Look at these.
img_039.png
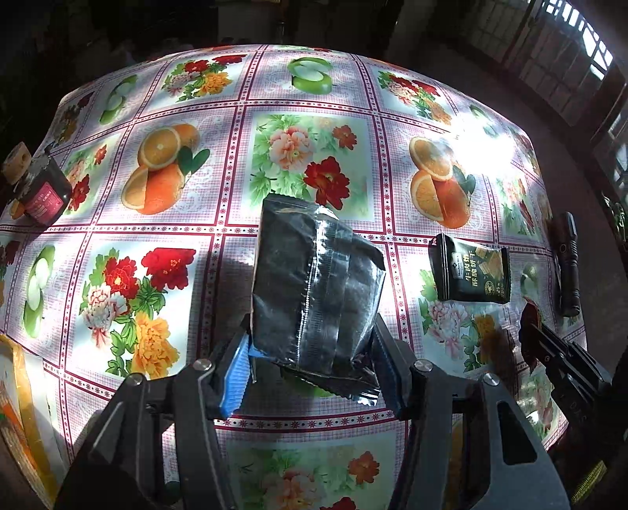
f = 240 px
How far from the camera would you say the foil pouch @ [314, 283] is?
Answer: 104 mm
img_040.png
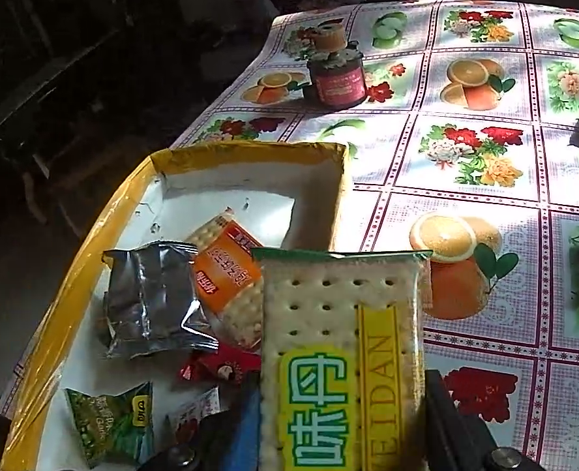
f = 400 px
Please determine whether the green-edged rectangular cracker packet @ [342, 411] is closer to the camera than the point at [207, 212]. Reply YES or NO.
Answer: YES
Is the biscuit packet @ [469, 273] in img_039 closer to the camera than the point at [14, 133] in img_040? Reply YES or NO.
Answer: YES
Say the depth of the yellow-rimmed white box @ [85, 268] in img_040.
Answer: 283 mm
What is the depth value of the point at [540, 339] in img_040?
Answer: 190 mm
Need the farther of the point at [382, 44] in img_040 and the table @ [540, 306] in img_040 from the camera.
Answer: The point at [382, 44] in img_040
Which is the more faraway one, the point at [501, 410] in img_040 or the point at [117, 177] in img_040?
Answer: The point at [117, 177] in img_040
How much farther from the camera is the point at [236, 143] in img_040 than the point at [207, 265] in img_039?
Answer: 195 mm
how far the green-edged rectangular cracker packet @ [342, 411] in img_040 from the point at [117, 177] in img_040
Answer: 1703 mm
